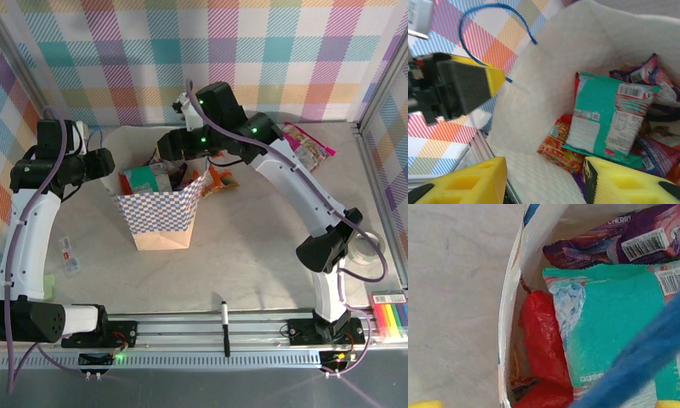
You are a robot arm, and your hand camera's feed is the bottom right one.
Q1. What's the distance from my viewpoint to the teal packet @ x=618, y=326, in cm?
A1. 24.8

Q2. Find the distance between point x=414, y=239 and the camera. Report lengths in cm.
A2. 38.7

Q3. point x=480, y=247 vs point x=574, y=287, which is further away
A3. point x=480, y=247

